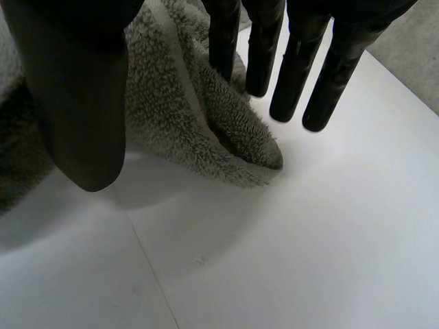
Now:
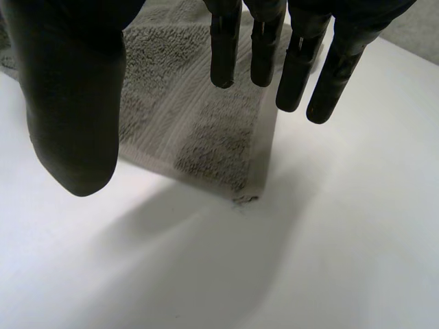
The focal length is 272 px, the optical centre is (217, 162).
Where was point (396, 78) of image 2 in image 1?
out of view
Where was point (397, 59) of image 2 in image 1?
out of view
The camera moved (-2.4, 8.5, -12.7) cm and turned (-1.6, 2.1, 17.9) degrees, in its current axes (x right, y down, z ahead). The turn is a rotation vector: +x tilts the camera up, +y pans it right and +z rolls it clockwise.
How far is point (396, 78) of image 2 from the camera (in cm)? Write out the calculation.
Same point in image 1: out of view, so can't triangulate
Estimated depth ~ 44.8 cm
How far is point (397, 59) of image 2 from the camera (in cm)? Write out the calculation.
Same point in image 1: out of view, so can't triangulate
Estimated depth ~ 50.4 cm
